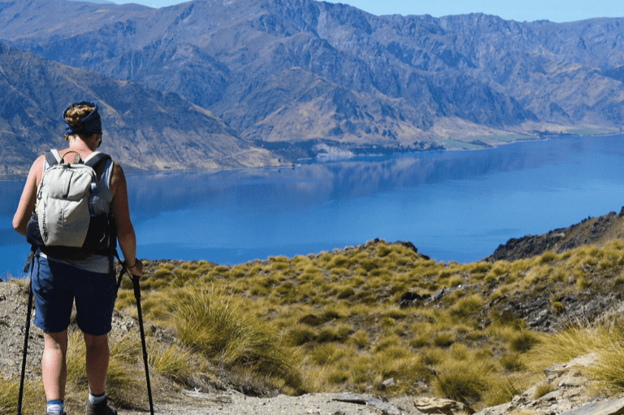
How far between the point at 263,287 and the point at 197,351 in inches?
531

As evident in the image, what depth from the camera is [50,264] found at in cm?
453

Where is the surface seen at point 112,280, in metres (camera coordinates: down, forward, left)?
(0.51, 4.72, 1.39)

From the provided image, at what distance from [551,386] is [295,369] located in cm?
432

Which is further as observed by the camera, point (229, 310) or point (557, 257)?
point (557, 257)

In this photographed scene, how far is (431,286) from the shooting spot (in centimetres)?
2150

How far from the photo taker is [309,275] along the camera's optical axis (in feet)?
78.1

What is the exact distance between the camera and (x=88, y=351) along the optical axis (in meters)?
4.89

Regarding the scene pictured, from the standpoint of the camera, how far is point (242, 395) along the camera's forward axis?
8411 millimetres

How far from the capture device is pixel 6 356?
6814 millimetres

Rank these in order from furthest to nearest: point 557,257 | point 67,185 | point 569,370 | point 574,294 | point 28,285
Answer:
point 557,257 > point 574,294 > point 28,285 > point 569,370 > point 67,185

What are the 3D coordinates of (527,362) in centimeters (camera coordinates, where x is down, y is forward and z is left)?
(274, 1212, -382)

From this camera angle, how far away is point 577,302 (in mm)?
15641

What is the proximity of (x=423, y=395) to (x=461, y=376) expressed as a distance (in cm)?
75

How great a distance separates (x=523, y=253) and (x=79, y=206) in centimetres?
4064

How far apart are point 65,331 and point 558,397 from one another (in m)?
4.47

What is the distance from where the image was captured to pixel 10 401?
518 cm

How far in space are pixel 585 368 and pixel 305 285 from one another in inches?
653

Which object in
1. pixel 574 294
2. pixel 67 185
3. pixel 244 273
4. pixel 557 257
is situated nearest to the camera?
pixel 67 185

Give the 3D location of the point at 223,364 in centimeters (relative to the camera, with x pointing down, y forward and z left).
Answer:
(210, 909, 119)

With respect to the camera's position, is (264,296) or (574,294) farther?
(264,296)

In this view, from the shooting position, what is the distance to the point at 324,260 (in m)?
26.6

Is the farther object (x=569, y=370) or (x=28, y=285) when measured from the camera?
(x=28, y=285)
